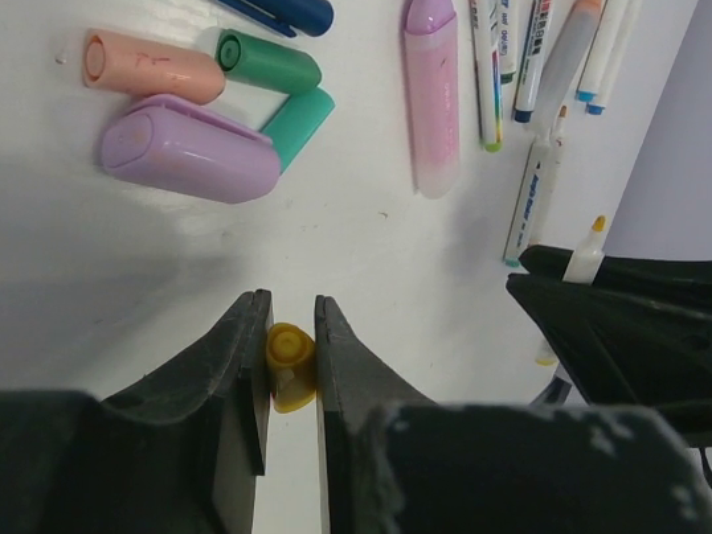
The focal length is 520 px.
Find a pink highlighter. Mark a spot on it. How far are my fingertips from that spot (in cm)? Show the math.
Where the fingertips would meet: at (294, 303), depth: about 15.0 cm
Pink highlighter: at (434, 97), depth: about 20.2 cm
Ahead = object depth - fingertip depth = 20.2 - 15.0 = 5.2 cm
Right of the fingertips: about 5.3 cm
Down from the fingertips: about -7.5 cm
Distance = sqrt(ahead^2 + right^2 + down^2) = sqrt(5.2^2 + 5.3^2 + (-7.5)^2) = 10.6 cm
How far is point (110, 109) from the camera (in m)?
0.118
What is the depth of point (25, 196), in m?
0.111
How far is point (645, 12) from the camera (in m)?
0.437
